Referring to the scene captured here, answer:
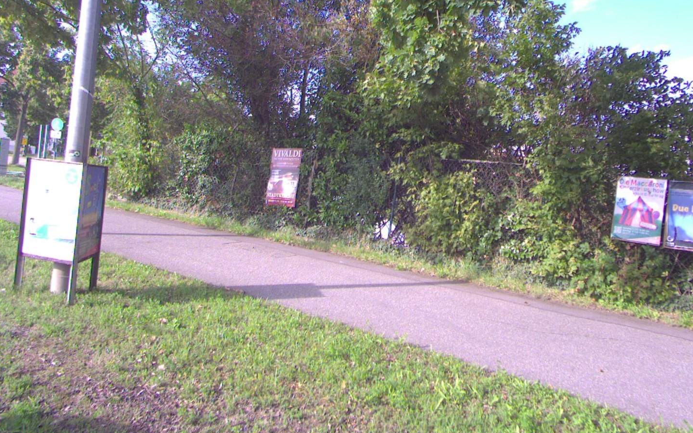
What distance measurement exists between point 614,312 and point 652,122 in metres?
2.64

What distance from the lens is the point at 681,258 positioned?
628 cm

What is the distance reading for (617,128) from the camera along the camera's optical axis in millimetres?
6627

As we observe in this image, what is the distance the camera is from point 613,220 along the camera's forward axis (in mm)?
6533

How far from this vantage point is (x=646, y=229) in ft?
20.4

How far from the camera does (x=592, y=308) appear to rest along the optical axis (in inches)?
242

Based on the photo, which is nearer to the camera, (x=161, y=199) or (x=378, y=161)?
(x=378, y=161)

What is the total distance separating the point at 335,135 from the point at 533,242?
4.36 m

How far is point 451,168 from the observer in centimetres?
839

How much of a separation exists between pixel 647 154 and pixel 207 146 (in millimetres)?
9130

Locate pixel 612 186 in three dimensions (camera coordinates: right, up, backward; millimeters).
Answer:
(4019, 435, -6957)

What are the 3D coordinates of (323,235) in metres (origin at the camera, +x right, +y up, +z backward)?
(-0.45, -0.35, -9.38)

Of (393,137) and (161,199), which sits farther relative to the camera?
(161,199)

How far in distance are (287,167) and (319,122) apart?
6.64ft

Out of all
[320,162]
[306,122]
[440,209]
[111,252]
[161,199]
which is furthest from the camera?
[161,199]

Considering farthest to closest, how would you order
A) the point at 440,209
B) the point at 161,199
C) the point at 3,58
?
1. the point at 3,58
2. the point at 161,199
3. the point at 440,209

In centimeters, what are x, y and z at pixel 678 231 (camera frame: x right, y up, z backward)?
(436, -19, -598)

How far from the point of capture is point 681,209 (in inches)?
235

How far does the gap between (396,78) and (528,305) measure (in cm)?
354

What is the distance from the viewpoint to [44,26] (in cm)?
871

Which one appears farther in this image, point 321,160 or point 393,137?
point 321,160

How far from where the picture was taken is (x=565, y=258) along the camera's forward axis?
672cm

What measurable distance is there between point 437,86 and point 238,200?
7590 mm
